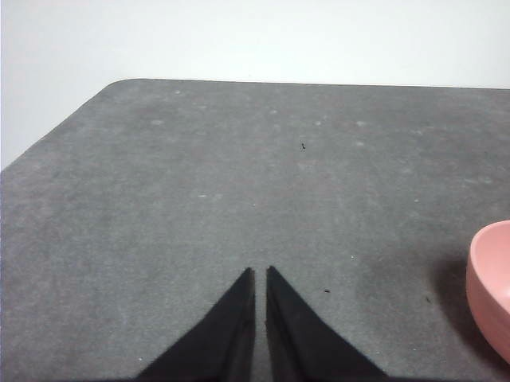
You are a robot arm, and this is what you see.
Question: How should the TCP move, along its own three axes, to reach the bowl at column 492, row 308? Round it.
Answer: The TCP reaches the bowl after a tool-frame translation of 13 cm to the right, 6 cm down and 6 cm forward.

